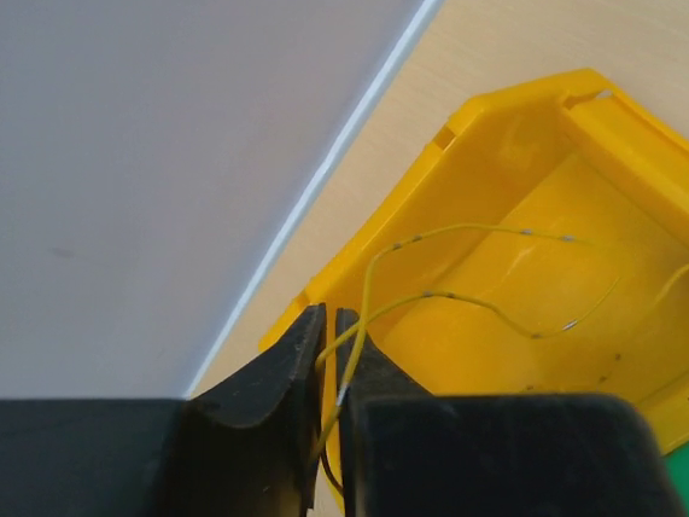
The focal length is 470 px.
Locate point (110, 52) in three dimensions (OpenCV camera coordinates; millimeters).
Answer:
(-100, -88, 201)

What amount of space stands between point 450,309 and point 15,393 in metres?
0.265

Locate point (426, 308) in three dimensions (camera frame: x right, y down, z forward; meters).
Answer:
(0.043, 0.026, 0.248)

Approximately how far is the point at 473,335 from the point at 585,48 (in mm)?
145

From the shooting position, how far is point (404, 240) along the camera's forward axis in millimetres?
197

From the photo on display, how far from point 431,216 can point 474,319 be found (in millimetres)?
68

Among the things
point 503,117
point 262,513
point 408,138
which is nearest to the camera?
point 262,513

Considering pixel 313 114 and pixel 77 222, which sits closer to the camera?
pixel 77 222

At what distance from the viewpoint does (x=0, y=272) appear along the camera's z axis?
0.234m

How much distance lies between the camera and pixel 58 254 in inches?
9.70

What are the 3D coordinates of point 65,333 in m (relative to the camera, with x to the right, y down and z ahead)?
(-0.167, 0.045, 0.281)

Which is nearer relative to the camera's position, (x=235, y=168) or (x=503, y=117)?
(x=503, y=117)

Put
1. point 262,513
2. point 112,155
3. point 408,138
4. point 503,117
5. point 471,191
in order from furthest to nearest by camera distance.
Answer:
point 408,138 > point 112,155 > point 471,191 > point 503,117 > point 262,513

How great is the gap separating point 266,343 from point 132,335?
0.491ft

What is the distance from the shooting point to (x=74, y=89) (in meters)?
0.202

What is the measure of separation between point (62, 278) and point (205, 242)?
82mm

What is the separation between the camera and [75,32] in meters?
0.189

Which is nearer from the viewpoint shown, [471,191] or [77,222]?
[471,191]

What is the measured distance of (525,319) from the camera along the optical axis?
218mm

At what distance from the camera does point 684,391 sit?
11.8cm

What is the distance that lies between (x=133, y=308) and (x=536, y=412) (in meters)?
0.306

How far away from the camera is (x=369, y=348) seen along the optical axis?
10.6cm

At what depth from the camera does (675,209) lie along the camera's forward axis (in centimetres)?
15.5
